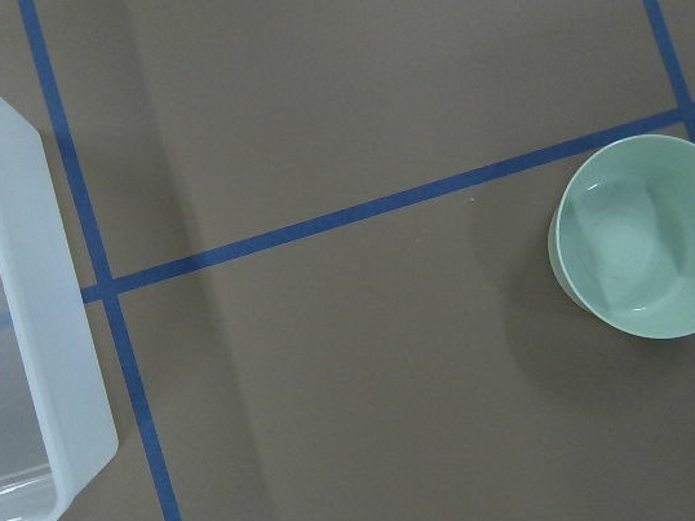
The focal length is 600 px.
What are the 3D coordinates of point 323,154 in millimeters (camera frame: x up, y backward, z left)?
(69, -394, 16)

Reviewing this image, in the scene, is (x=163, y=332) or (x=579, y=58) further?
(x=579, y=58)

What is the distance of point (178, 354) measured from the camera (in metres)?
0.38

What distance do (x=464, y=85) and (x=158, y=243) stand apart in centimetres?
22.4

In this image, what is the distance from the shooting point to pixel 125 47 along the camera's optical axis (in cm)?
39.5

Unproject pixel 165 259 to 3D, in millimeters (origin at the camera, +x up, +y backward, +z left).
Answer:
(1, -384, 116)

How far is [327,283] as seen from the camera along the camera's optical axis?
1.267ft

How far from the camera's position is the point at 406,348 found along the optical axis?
38.4 cm

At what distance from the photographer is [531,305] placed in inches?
15.36

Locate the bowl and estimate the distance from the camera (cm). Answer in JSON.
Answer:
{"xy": [651, 235], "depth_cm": 39.7}

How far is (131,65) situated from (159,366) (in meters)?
0.20

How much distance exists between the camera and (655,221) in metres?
0.40

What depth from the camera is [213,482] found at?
37.2 centimetres

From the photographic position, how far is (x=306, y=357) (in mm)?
381

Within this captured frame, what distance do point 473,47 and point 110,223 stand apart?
0.863 feet

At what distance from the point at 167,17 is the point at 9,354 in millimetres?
240

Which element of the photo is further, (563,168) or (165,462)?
(563,168)

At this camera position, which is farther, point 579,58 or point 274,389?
point 579,58

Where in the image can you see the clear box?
[0, 228]
